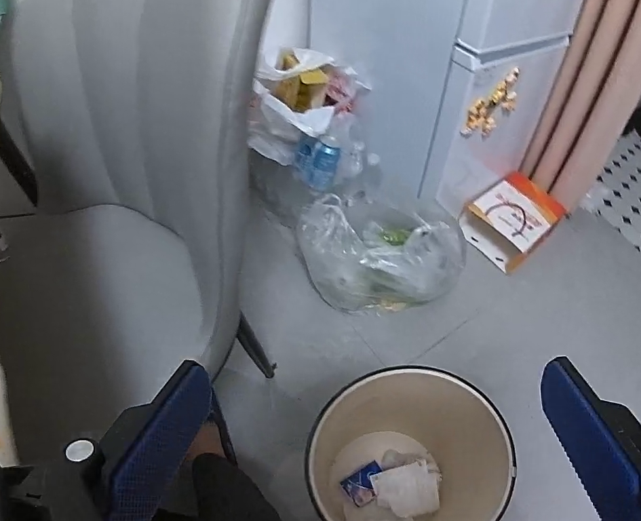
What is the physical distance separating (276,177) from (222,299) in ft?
2.141

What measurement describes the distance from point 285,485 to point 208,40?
2.592ft

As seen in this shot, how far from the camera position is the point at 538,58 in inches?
30.78

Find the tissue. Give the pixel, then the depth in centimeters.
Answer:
(405,490), 57.5 centimeters

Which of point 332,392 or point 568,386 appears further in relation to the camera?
point 332,392

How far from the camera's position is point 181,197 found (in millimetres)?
485

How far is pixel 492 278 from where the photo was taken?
3.474ft

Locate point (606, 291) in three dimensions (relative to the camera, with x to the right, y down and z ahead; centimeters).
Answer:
(84.2, 10.0, 102.7)

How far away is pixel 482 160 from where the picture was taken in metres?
0.964

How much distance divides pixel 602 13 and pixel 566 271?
2.435 ft

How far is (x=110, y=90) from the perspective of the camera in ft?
1.559

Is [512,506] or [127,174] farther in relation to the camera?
[512,506]

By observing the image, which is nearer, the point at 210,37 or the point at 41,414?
the point at 210,37

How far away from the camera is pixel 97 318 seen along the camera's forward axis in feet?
1.622

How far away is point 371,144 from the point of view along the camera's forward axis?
3.459 ft

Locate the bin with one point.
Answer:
[486,422]

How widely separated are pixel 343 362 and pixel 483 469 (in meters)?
0.487

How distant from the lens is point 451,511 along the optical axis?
50.8cm

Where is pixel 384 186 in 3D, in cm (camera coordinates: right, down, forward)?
(16.3, -19.0, 105.6)
